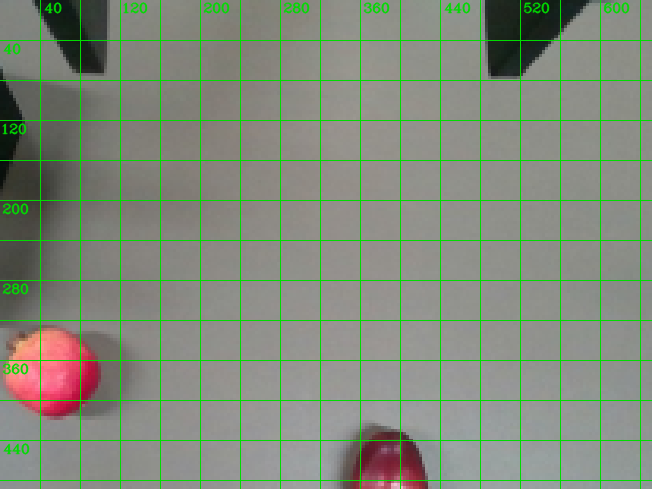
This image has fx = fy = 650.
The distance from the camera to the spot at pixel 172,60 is 67.9 cm.
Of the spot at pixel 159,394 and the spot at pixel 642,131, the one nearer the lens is the spot at pixel 159,394.
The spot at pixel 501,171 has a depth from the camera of 69.7 cm.
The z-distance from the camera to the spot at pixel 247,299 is 62.4 cm.
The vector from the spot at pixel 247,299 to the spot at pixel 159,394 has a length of 12.4 cm.
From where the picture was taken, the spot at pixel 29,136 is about 63.9 cm away.
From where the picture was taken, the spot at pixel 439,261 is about 66.3 cm away.
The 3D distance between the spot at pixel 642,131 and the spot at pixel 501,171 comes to 16.5 cm.
